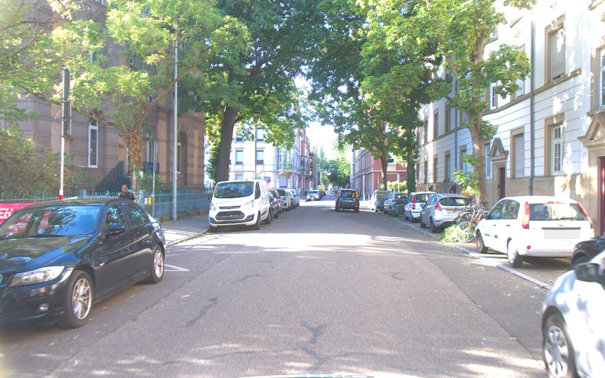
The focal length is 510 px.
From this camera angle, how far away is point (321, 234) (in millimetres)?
17177

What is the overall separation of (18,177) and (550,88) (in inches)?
664

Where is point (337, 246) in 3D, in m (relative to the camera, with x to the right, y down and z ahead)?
(0.80, 1.53, 13.51)

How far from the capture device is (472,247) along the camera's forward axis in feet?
47.2

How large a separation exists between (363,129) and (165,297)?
3999cm

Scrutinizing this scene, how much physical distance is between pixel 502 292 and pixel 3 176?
10.9 metres

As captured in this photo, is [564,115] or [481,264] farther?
[564,115]

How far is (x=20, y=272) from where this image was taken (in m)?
5.04

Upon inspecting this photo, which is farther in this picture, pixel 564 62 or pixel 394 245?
pixel 564 62

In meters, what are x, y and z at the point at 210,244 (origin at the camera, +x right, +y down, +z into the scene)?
(-2.82, 1.61, 14.75)

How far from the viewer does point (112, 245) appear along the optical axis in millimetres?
6608

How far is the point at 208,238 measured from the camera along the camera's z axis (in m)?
16.8

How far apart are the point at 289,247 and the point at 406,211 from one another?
15.7 meters

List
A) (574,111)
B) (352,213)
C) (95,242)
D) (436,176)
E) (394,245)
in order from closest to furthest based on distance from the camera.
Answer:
1. (95,242)
2. (394,245)
3. (574,111)
4. (352,213)
5. (436,176)

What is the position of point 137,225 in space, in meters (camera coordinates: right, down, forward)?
(-2.61, 0.58, 7.79)

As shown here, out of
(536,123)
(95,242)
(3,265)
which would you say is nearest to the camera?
(3,265)

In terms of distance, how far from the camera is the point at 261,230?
1941cm

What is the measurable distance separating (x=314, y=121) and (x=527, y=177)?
33.5 meters

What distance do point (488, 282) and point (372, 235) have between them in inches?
323

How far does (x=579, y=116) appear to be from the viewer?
626 inches

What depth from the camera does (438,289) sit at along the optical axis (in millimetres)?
7933

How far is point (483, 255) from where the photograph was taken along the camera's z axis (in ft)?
41.5

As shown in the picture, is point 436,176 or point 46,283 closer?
point 46,283
